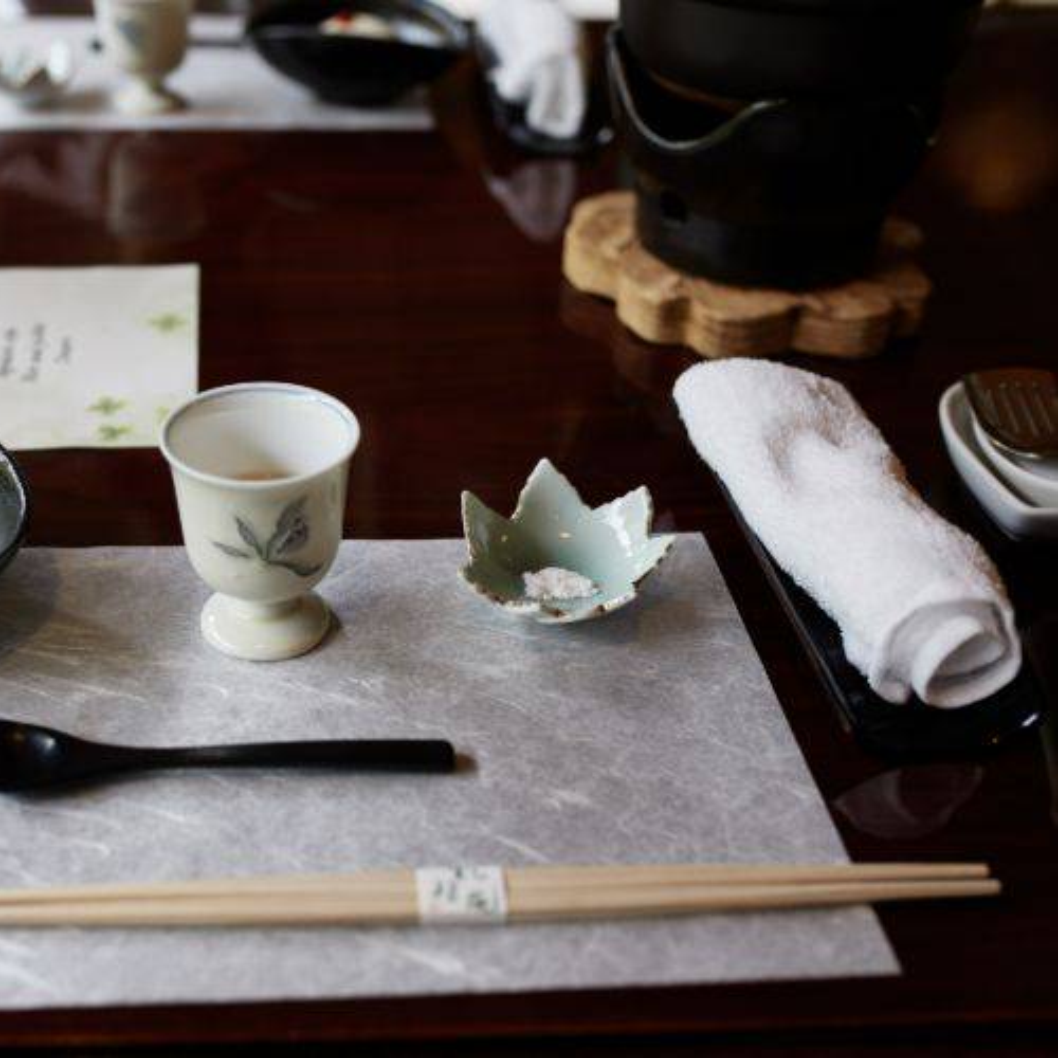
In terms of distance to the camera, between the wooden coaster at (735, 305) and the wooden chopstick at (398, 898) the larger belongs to the wooden coaster.
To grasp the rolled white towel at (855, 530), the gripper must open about 38 mm.
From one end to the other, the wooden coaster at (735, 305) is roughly 119 mm.
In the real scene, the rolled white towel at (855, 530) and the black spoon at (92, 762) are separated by 205 mm, point to point.
